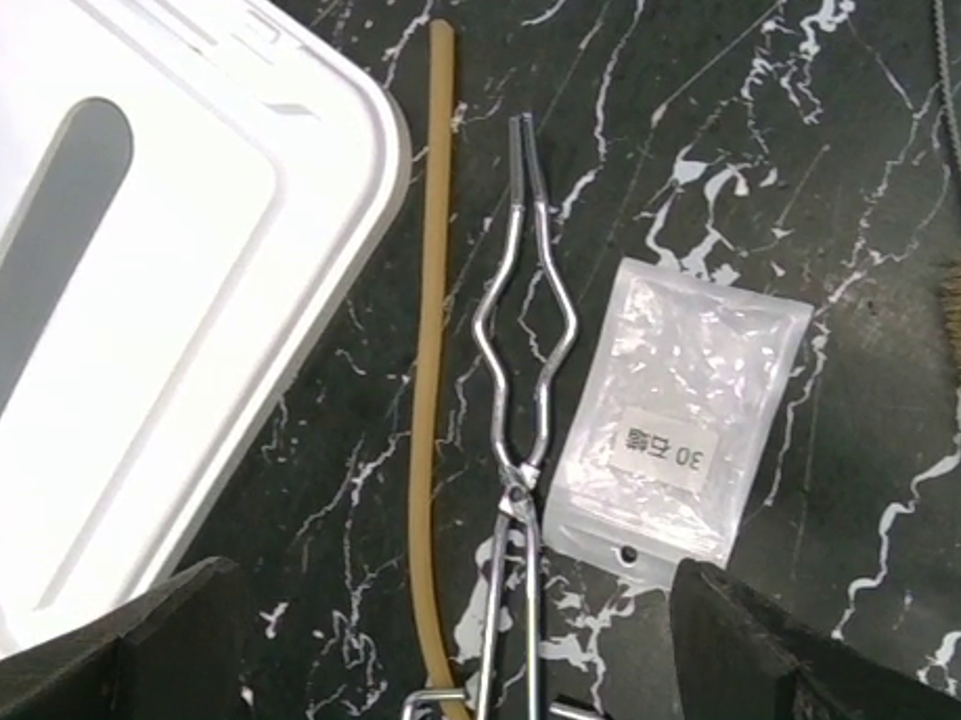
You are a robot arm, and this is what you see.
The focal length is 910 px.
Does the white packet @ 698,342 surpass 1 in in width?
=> yes
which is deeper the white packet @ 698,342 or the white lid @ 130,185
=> the white lid
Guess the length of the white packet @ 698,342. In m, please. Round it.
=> Looks like 0.10 m.
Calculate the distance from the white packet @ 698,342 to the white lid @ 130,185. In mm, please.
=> 213 mm
